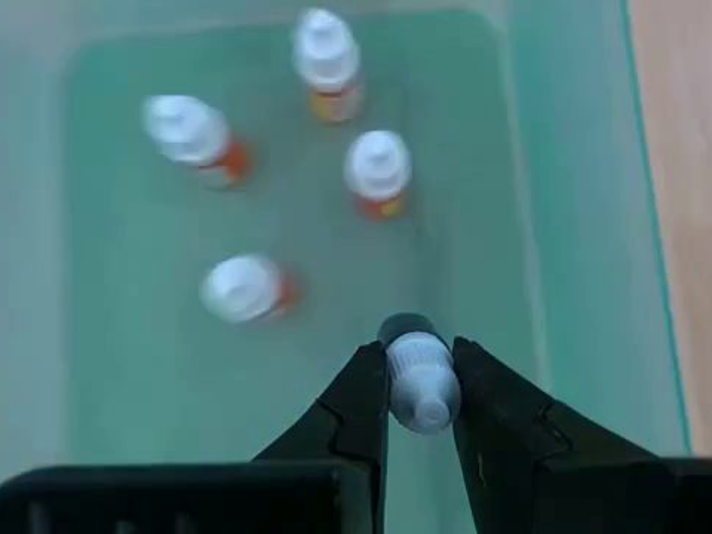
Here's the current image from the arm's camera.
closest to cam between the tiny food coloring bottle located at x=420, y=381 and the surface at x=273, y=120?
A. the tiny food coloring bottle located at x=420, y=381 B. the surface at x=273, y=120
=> A.
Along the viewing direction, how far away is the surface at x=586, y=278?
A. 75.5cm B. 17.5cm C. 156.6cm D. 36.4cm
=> B.
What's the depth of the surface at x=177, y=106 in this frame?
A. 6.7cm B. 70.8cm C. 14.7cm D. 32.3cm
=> C.
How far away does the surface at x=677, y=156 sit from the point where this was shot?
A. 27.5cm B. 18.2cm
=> B.
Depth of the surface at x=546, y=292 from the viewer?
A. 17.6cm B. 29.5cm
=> A.
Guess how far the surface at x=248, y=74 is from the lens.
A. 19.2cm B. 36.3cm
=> A.
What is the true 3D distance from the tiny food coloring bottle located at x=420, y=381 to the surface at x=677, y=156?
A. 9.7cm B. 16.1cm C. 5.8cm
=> B.
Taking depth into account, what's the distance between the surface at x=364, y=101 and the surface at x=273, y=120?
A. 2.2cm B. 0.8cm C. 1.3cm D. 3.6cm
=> D.
